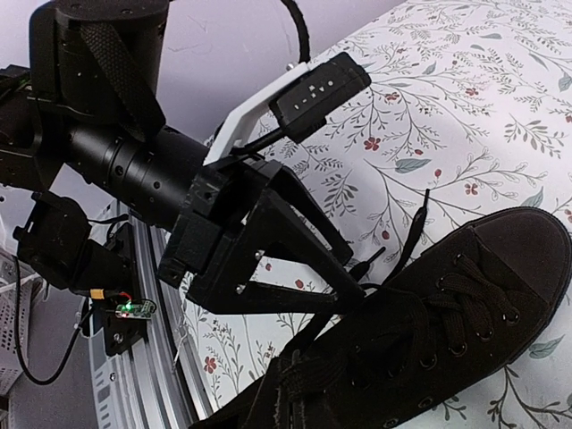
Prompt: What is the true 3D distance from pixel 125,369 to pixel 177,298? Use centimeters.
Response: Somewhere around 10.4 centimeters.

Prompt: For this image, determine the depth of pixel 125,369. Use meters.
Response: Maybe 0.268 meters.

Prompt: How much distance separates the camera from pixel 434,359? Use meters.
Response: It's 0.119 meters away.

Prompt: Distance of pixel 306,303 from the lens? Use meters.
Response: Looks like 0.151 meters.

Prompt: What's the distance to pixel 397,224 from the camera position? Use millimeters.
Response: Close to 226 millimeters.

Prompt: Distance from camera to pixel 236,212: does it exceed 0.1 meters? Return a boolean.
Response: true

